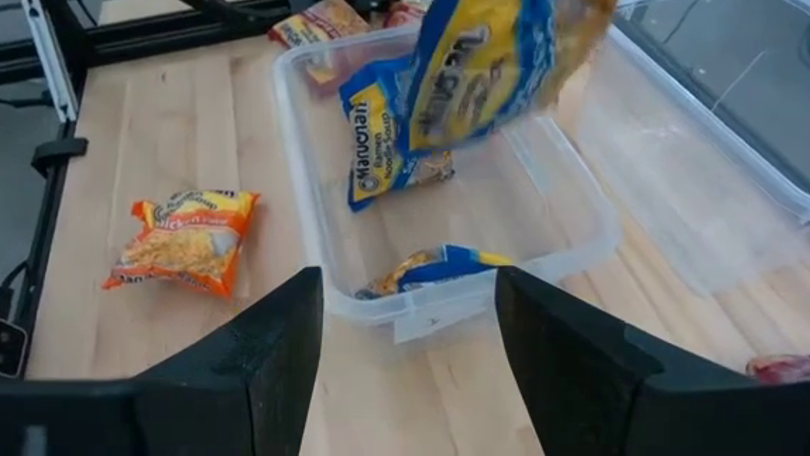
Input: fingertips to the crinkly blue-yellow plastic noodle packet located at (x=521, y=12), forward component along the gripper's pointing direction only? Answer in a sentence.
Output: The axial distance from the jaws to the crinkly blue-yellow plastic noodle packet located at (x=521, y=12) is 11.7 centimetres.
Input: The orange-yellow Maruchan packet located at (x=182, y=250): how far in front of the fingers, along the direction the hand points? Answer in a sentence.
Output: Along the gripper's pointing direction, the orange-yellow Maruchan packet located at (x=182, y=250) lies ahead of the fingertips by 26.3 centimetres.
Input: State whether the crinkly blue-yellow plastic noodle packet located at (x=521, y=12) appears left or right of the gripper. Answer in a sentence.
Output: To grasp the crinkly blue-yellow plastic noodle packet located at (x=521, y=12), the jaws have to slide right.
Input: Robot, how far up or down in your own frame do you need to shift to line up with the crinkly blue-yellow plastic noodle packet located at (x=521, y=12)? Answer in a sentence.
Output: The TCP, moving up or down in the tool frame to center on the crinkly blue-yellow plastic noodle packet located at (x=521, y=12), needs to go 6.4 centimetres up.
